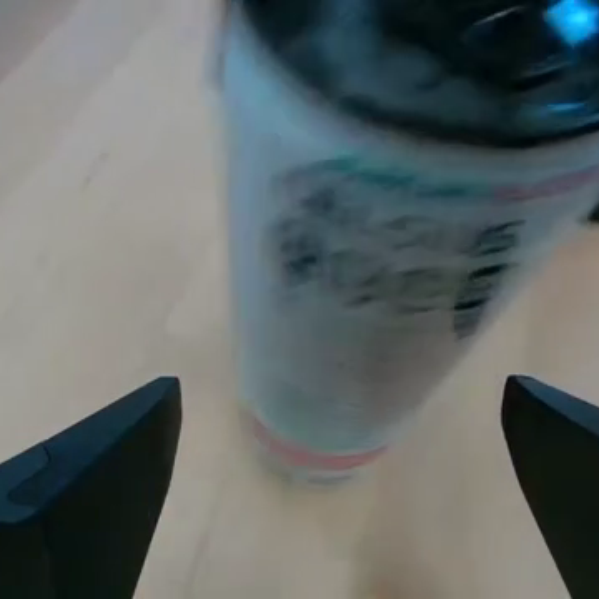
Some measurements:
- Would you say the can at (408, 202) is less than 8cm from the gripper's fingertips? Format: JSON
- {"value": true}
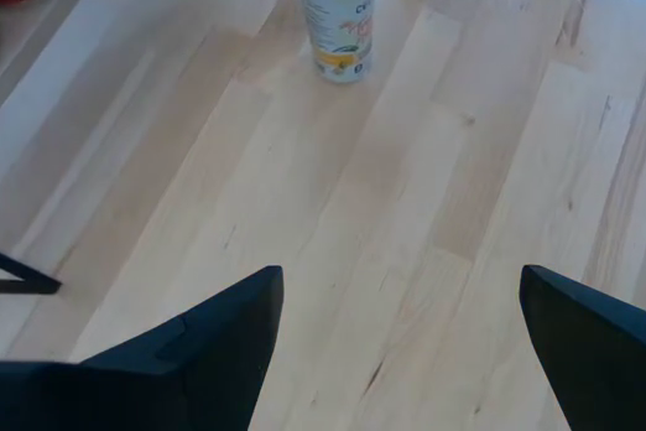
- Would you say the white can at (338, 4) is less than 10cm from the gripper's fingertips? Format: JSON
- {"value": false}
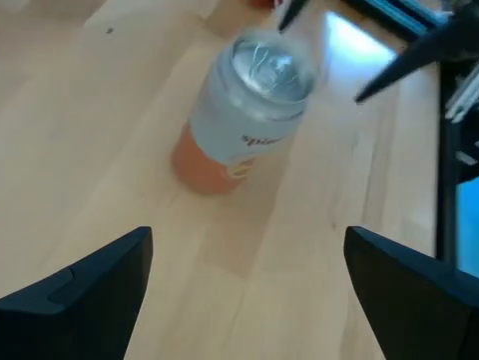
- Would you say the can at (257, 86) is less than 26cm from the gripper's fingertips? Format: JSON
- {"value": true}
